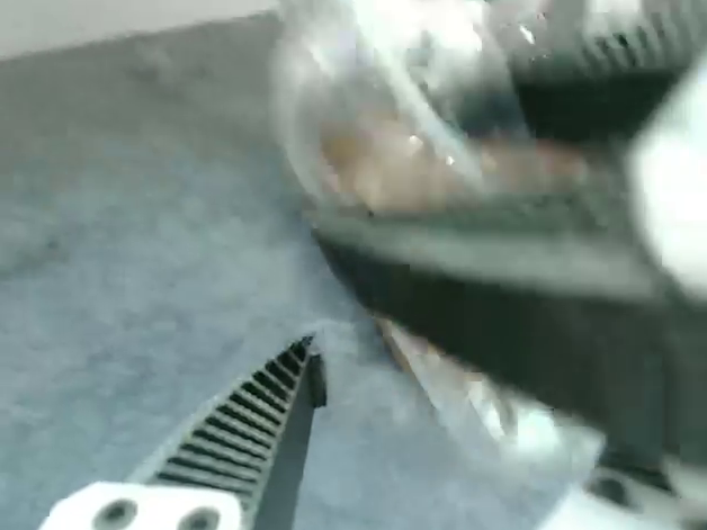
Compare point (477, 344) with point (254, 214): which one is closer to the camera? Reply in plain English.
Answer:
Point (477, 344), by the look of it.
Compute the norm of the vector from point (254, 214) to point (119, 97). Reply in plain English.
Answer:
Approximately 0.149m.
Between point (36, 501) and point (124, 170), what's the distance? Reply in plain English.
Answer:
Close to 0.194m.
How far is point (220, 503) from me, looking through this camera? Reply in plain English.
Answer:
I'd say 0.074m.
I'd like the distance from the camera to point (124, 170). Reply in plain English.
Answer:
0.326m from the camera.
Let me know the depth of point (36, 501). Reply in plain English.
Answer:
0.224m or so.
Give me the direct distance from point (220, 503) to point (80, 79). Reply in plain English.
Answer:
That's roughly 0.389m.
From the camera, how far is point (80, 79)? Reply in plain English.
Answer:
Maybe 0.374m.
